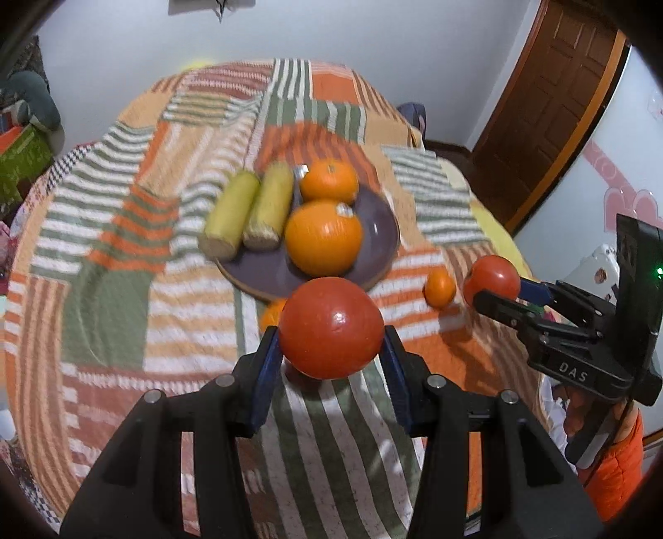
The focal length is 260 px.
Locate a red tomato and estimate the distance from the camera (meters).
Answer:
[330,328], 0.094 meters

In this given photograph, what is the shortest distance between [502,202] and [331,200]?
2030mm

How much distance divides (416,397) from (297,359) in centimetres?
4.8

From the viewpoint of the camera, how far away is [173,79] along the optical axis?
0.356 metres

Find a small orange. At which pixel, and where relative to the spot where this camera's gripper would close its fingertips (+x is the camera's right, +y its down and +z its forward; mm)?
(440, 287), offset (102, -16, 93)

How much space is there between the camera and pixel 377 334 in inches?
4.02

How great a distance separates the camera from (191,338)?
0.170 m

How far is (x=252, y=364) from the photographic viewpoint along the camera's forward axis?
85 mm

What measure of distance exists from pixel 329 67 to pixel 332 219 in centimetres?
65.0

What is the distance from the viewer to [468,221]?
0.345 m

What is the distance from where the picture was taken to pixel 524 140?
4.372 ft

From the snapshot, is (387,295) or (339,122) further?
(339,122)

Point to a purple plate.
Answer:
(373, 249)

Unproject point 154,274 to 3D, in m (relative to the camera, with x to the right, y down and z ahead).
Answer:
(-0.169, 0.006, 0.199)

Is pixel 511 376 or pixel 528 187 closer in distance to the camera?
pixel 511 376

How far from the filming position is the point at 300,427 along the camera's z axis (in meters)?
0.142

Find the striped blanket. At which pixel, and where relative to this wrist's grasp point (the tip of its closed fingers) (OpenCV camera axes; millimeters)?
(124, 265), offset (-205, -36, 60)

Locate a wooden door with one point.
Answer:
(551,95)

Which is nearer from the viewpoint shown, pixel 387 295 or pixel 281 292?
pixel 281 292

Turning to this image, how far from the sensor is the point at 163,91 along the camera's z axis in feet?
1.113

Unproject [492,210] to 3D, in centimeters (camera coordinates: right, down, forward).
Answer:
(119.6, -42.2, 159.5)

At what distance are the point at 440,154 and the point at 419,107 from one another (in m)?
0.717
